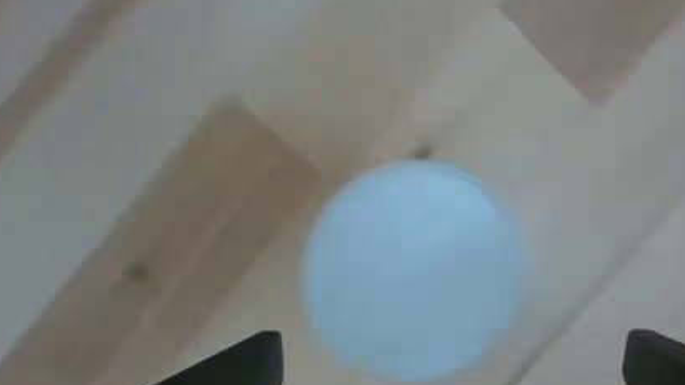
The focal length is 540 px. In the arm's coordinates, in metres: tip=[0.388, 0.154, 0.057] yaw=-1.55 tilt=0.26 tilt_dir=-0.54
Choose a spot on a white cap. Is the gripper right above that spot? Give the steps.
White cap: pixel (414, 269)
Where the gripper would land: (455, 348)
Error right in the image ≈ -0.009 m
Error up in the image ≈ 0.016 m
Image right, in the arm's axes = (cos(yaw), sin(yaw)) = (cos(-1.55), sin(-1.55)) = (0.021, -1.000)
Image up, in the arm's axes = (-sin(yaw), cos(yaw)) = (1.000, 0.021)
Move = error right × image right + error up × image up = -0.009 × (0.021, -1.000) + 0.016 × (1.000, 0.021) = (0.016, 0.009) m
Goal = tip + move = (0.388, 0.154) + (0.016, 0.009) = (0.404, 0.163) m
Length of the move = √(0.016² + 0.009²) = 0.018 m
Lined up (within 0.02 m)? 0.018 < 0.02, so yes
